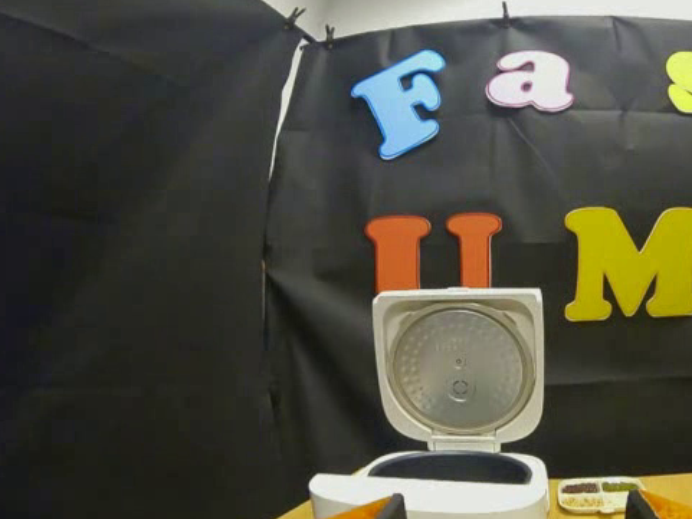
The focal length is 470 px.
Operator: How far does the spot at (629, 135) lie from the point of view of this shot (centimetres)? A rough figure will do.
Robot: ~88 centimetres.
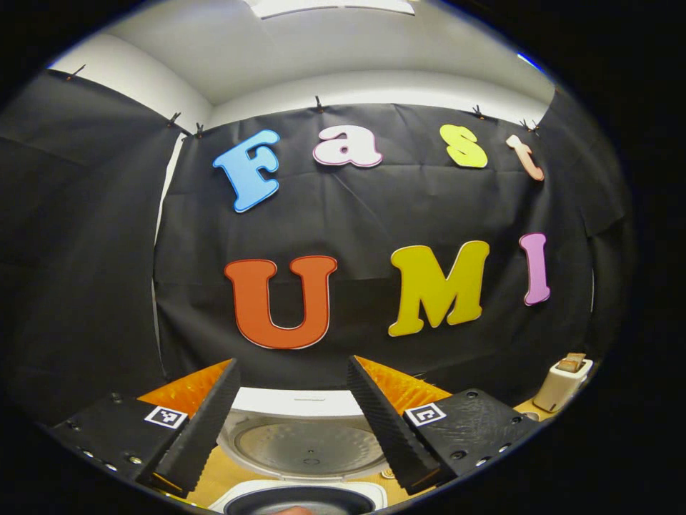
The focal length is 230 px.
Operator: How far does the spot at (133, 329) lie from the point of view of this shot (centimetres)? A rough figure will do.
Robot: ~42 centimetres.
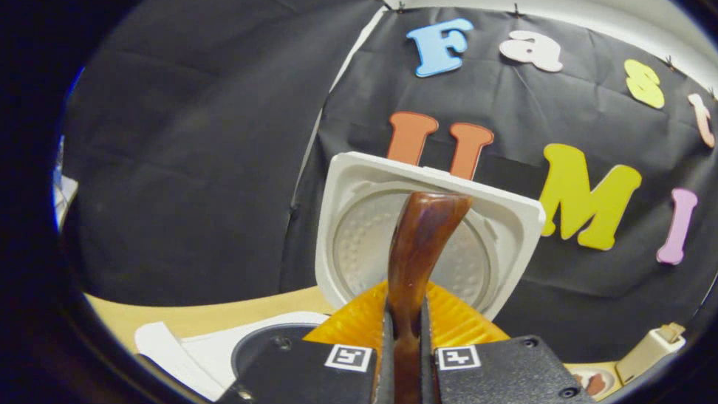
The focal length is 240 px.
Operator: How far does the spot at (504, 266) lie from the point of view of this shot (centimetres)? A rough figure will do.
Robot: ~19 centimetres.
